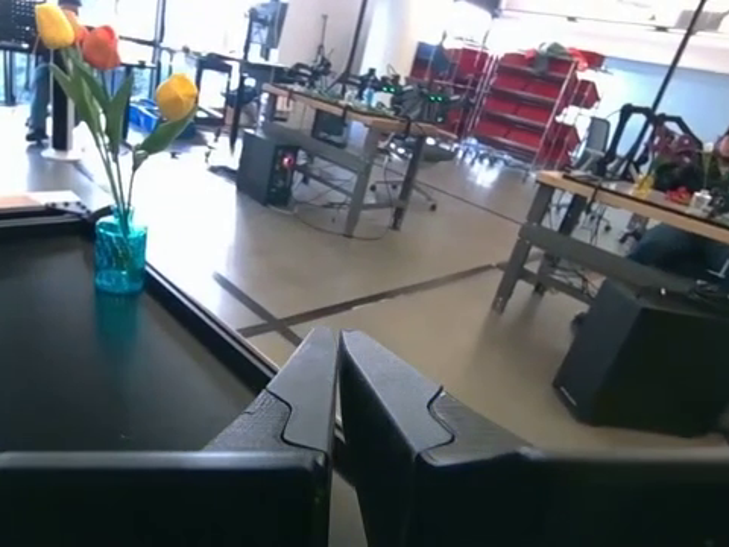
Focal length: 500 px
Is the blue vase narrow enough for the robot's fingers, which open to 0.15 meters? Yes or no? yes
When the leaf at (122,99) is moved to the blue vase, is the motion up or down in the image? down
